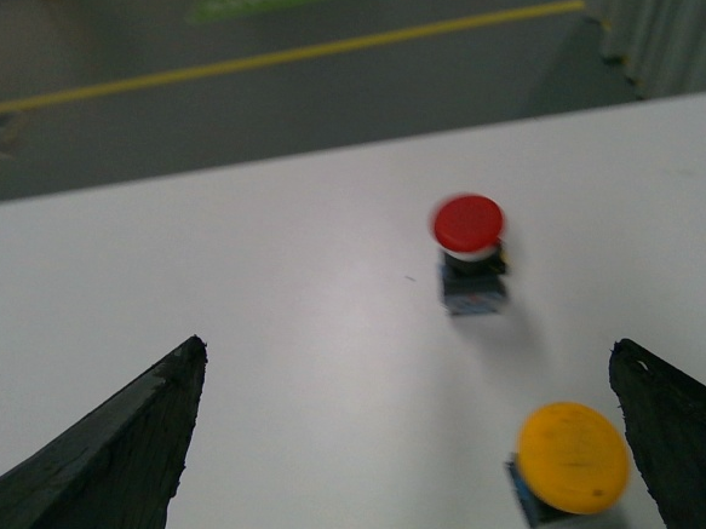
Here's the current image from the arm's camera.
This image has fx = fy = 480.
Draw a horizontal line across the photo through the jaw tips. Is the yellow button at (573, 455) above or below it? below
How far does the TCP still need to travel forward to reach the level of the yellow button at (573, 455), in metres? 0.043 metres
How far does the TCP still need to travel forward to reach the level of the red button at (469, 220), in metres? 0.169 metres
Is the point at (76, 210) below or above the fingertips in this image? above
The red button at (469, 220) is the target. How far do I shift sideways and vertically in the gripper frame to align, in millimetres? 53 millimetres to the right, 56 millimetres down
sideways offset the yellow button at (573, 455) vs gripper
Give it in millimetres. 74 millimetres to the right
